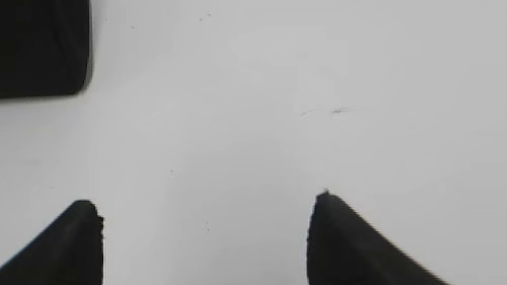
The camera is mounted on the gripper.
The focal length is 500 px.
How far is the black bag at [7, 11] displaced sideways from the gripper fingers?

left: 12.9 cm

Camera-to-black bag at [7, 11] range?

about 33.2 cm

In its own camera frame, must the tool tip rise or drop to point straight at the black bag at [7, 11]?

up

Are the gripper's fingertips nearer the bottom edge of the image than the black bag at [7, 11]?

yes

